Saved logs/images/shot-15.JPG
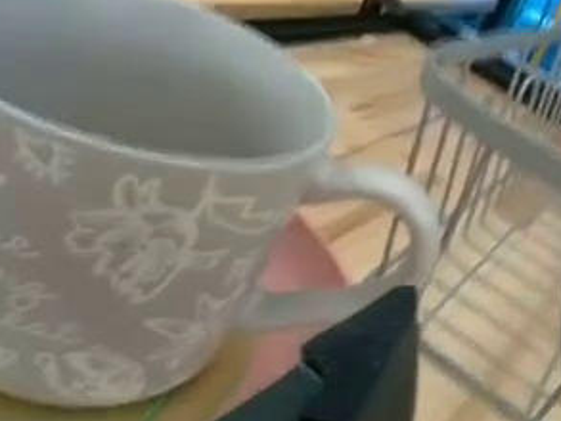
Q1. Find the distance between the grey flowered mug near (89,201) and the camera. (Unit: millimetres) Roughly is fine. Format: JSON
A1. {"result_mm": 144}

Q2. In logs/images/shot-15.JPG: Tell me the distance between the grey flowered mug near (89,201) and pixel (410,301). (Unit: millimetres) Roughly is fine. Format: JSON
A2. {"result_mm": 79}

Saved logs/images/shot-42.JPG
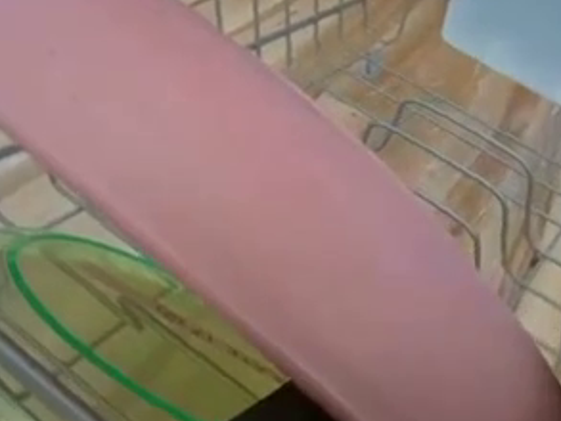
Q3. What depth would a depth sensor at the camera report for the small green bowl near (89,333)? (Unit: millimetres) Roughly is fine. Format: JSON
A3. {"result_mm": 271}

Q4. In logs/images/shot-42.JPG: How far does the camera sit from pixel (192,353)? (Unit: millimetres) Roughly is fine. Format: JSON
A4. {"result_mm": 268}

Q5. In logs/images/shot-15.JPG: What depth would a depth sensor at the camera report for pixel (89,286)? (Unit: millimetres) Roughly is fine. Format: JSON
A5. {"result_mm": 160}

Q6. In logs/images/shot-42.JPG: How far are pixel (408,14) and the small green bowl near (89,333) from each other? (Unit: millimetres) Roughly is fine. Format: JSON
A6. {"result_mm": 381}

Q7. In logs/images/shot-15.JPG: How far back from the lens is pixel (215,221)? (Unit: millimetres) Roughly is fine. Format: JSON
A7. {"result_mm": 153}

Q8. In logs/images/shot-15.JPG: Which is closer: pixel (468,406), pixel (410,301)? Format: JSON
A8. {"result": "pixel (410,301)"}

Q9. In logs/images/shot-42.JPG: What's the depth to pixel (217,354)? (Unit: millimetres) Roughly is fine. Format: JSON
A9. {"result_mm": 268}

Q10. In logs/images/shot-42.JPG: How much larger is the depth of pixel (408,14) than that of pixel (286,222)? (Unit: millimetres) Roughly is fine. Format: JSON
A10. {"result_mm": 458}

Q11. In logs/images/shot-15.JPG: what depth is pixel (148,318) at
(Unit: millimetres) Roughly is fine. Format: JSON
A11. {"result_mm": 169}

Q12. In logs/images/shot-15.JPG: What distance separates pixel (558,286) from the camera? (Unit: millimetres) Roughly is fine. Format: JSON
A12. {"result_mm": 383}

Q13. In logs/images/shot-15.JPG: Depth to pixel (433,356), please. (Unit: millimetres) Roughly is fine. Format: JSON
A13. {"result_mm": 301}

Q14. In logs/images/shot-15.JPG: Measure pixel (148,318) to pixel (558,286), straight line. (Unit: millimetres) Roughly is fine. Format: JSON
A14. {"result_mm": 304}

